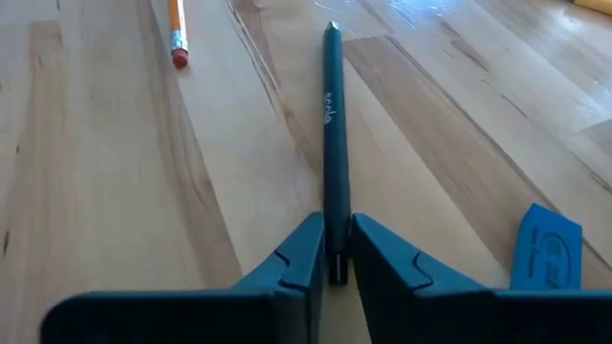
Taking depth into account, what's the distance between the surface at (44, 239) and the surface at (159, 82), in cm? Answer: 7.5 cm
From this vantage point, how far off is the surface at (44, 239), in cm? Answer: 9.5 cm
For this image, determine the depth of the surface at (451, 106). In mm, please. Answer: 155 mm
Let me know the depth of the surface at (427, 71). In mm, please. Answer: 168 mm
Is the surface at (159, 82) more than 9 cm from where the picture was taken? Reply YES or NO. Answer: YES
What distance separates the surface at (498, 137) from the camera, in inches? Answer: 5.9 in
